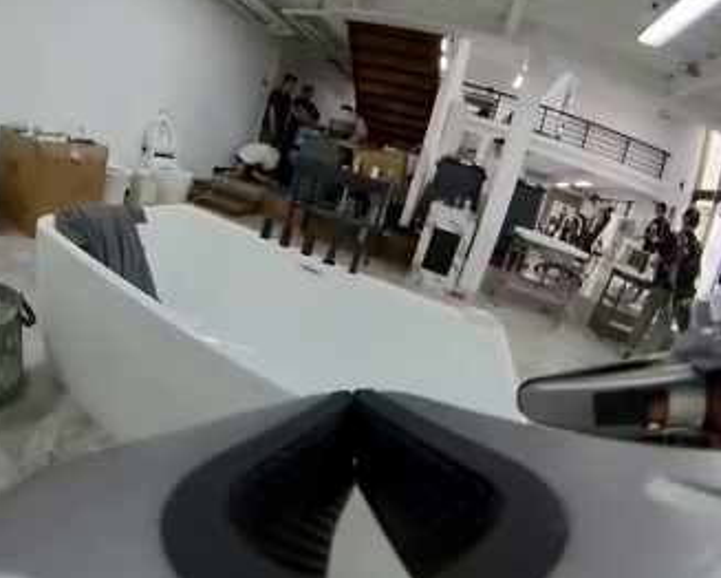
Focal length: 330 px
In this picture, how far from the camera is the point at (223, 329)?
~1.33 metres.

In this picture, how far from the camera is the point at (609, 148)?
~6.27 metres.

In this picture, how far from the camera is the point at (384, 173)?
~3.43 metres.

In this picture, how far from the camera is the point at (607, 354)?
~2.74 metres.

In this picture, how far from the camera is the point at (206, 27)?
~2.78 metres.

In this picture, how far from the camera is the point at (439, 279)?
~3.11 metres.

